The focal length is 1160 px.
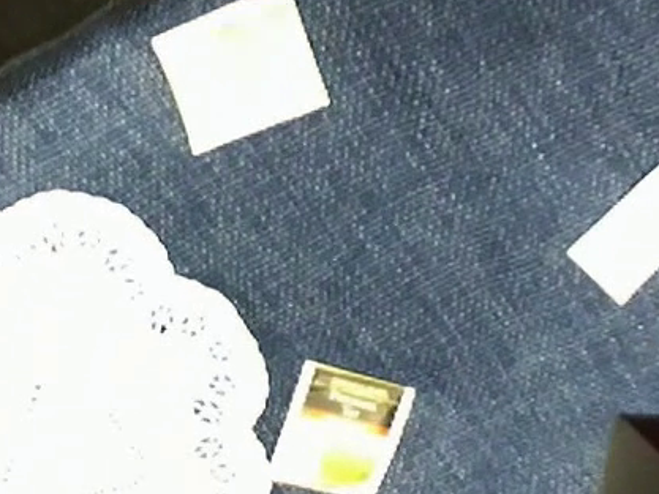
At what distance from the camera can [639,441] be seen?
160 millimetres

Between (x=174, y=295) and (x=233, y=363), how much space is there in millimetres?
43

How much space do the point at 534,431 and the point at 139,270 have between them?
0.708 ft

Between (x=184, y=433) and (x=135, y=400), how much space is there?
29mm

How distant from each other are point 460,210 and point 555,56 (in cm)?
7.9

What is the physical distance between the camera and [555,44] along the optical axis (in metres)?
0.563

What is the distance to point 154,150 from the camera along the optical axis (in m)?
0.533

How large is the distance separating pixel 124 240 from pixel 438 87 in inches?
6.23

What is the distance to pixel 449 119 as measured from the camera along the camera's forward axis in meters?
0.561

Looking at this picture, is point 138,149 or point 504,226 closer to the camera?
point 138,149

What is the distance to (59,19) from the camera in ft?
3.965

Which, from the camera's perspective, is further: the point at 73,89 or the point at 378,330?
the point at 378,330

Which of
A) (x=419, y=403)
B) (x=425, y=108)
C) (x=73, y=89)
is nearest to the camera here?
(x=73, y=89)

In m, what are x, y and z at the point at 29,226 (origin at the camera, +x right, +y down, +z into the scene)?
(-0.138, -0.011, 0.527)

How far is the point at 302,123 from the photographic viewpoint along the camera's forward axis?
21.47 inches

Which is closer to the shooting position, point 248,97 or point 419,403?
point 248,97

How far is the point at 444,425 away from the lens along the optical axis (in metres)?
0.598

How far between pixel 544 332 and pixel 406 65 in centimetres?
14.9

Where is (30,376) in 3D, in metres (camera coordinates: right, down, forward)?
(-0.143, 0.062, 0.545)

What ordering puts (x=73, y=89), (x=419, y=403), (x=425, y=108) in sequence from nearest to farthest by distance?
1. (x=73, y=89)
2. (x=425, y=108)
3. (x=419, y=403)

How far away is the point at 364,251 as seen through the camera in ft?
1.860

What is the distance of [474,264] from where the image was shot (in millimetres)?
581

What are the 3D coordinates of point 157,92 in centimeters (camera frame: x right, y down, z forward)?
(-7.8, -7.0, 52.6)
